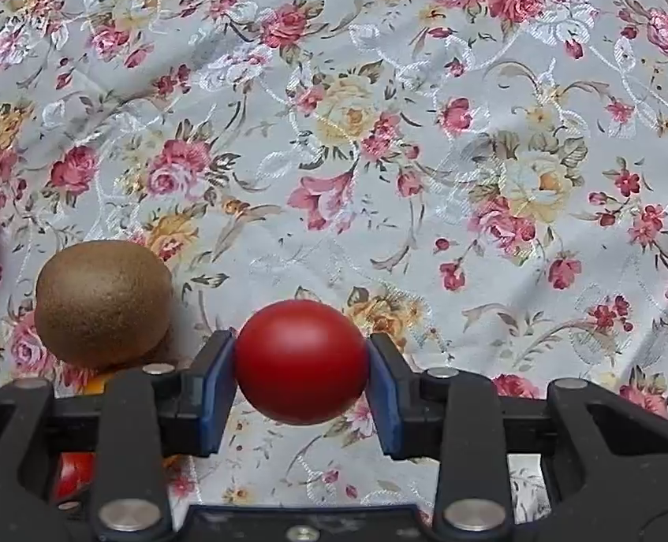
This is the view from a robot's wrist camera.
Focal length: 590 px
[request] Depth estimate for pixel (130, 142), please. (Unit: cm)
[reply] 24.3 centimeters
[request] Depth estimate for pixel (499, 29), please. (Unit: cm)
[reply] 23.7 centimeters
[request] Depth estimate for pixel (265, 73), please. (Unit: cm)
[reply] 24.2 centimeters
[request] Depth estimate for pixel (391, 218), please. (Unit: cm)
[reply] 22.7 centimeters
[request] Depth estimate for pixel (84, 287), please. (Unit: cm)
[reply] 19.0 centimeters
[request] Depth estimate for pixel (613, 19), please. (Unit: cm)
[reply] 23.3 centimeters
